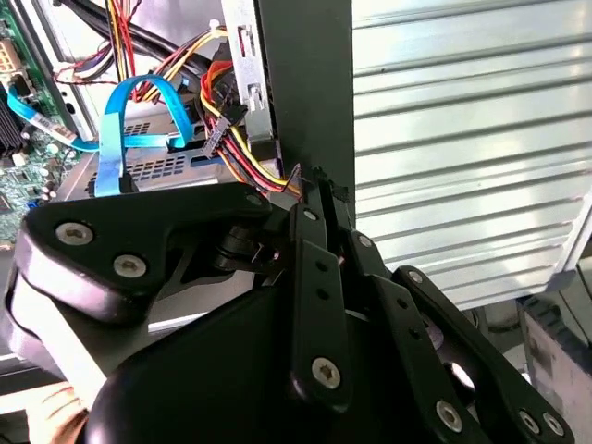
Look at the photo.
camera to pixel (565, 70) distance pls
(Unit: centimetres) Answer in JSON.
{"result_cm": 36.5}

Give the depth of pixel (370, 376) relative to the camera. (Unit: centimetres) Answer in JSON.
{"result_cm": 7.7}

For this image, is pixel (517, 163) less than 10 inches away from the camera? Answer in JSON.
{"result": false}

